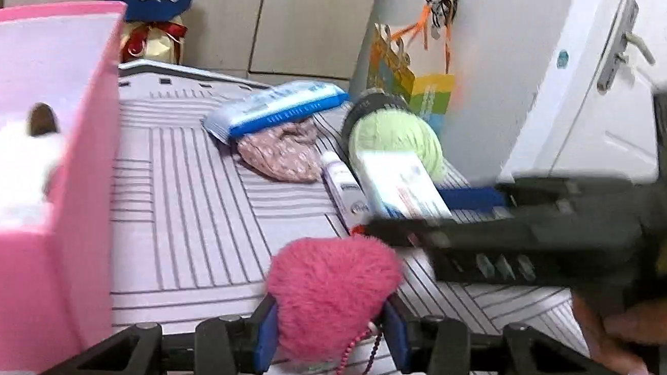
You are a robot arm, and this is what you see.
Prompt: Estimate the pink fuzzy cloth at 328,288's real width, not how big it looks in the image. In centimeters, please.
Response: 4.2 cm.

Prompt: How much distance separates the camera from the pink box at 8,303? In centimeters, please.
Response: 6.4 cm.

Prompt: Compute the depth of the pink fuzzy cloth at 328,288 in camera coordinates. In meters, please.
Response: 0.139 m.

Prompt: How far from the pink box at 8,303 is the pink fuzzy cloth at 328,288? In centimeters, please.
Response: 10.7 cm.

